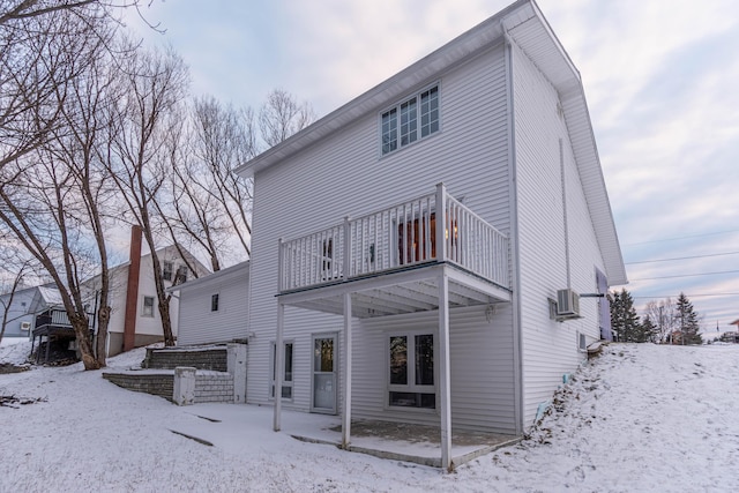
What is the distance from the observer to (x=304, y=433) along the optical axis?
27.3ft

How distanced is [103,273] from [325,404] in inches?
464

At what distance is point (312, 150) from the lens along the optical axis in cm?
1322

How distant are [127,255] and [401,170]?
20729 mm

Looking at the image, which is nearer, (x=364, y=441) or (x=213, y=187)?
(x=364, y=441)

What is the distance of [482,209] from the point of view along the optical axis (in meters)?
9.02

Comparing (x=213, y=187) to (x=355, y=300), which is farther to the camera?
(x=213, y=187)

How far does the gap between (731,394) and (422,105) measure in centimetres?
808

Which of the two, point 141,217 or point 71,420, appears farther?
point 141,217

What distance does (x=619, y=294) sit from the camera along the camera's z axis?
38.7 meters

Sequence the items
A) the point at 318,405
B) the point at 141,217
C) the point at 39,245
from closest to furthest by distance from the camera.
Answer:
the point at 318,405
the point at 39,245
the point at 141,217

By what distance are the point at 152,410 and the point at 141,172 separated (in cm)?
1322

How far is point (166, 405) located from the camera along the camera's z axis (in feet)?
38.0

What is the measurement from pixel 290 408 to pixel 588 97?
11884 millimetres

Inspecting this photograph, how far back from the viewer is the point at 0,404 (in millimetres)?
11227

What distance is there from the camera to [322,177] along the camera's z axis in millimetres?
12703

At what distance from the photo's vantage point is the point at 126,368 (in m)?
16.2

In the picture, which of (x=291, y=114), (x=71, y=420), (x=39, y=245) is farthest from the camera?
(x=291, y=114)

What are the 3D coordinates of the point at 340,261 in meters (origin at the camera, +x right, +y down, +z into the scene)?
(-0.56, 0.29, 9.09)

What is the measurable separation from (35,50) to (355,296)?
17.8 ft

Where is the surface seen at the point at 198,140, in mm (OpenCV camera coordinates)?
(-9027, -5593, 25062)

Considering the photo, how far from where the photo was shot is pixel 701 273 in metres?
34.0

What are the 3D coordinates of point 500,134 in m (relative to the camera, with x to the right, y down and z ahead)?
(2.48, -2.12, 9.01)
